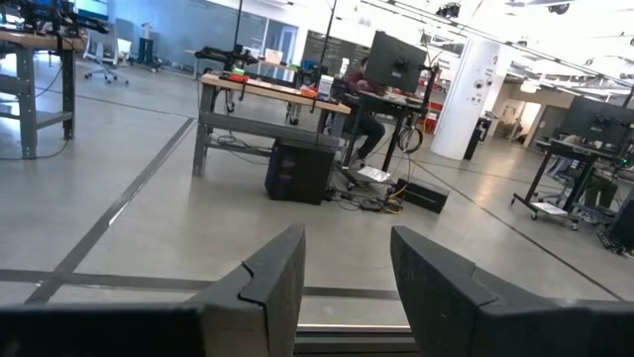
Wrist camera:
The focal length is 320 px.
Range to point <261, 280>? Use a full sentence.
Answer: Measured from the camera, point <261, 280> is 7 centimeters away.
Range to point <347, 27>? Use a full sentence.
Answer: Measured from the camera, point <347, 27> is 418 centimeters away.
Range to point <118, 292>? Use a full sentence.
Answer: Measured from the camera, point <118, 292> is 116 centimeters away.
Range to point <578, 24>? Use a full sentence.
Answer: Measured from the camera, point <578, 24> is 413 centimeters away.
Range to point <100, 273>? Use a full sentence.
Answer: Measured from the camera, point <100, 273> is 123 centimeters away.
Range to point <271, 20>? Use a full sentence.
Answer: Measured from the camera, point <271, 20> is 411 centimeters away.
